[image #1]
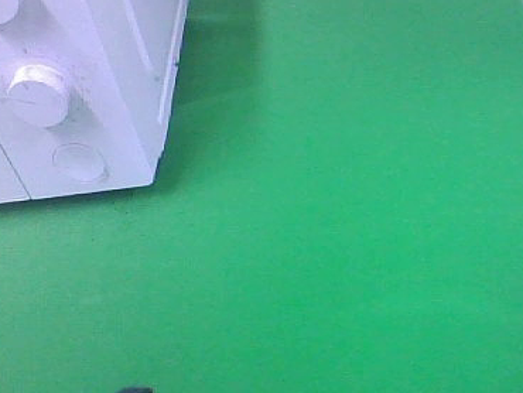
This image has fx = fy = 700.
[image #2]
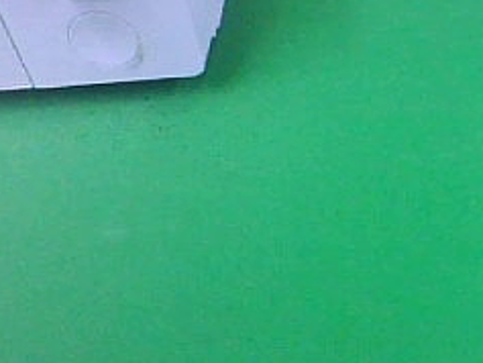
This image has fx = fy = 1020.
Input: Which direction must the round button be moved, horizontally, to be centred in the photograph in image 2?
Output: Right.
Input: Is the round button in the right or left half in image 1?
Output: Left.
